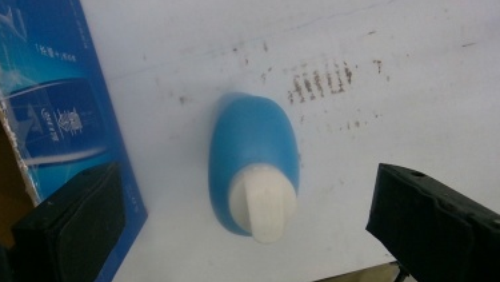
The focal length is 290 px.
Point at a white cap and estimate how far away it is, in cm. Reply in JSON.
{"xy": [262, 189], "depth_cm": 13.4}
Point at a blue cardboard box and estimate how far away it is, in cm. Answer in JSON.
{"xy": [27, 31], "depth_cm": 18.2}
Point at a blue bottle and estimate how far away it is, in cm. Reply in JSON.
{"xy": [254, 149], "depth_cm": 15.7}
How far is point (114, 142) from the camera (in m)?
0.287
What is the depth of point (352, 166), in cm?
33.5
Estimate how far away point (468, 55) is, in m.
0.309
